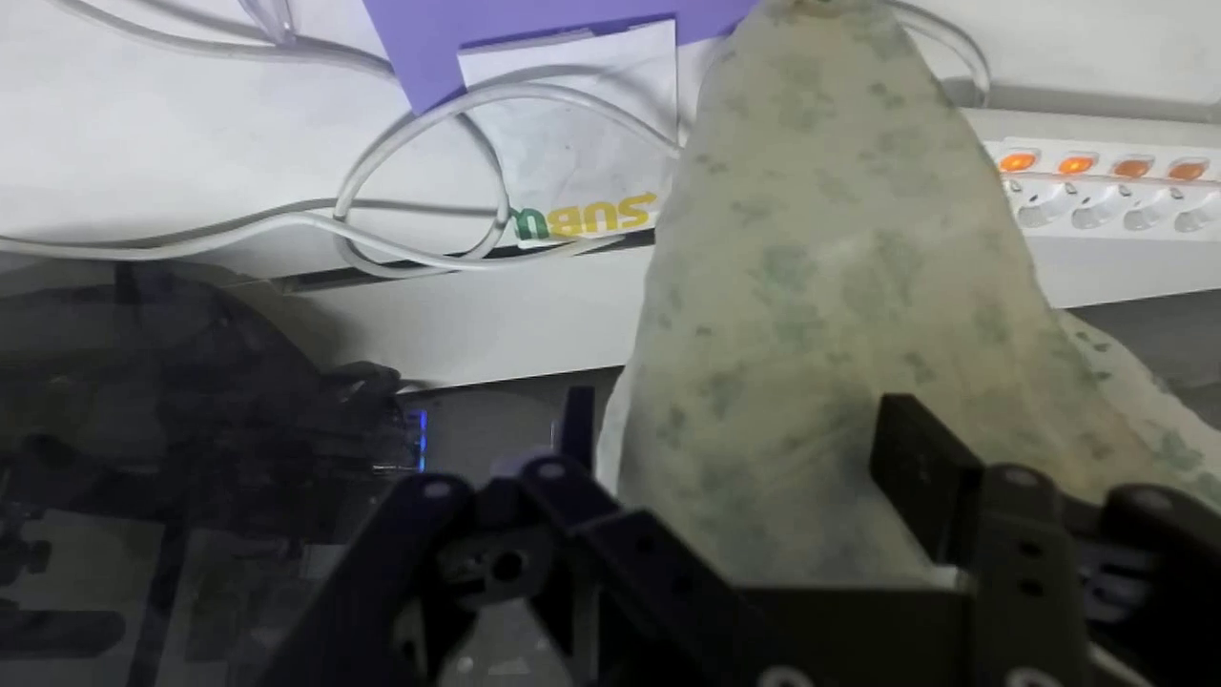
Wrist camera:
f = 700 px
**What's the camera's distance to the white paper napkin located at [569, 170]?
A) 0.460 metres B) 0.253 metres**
A)

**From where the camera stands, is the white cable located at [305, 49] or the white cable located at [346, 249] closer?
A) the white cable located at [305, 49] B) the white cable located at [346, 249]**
A)

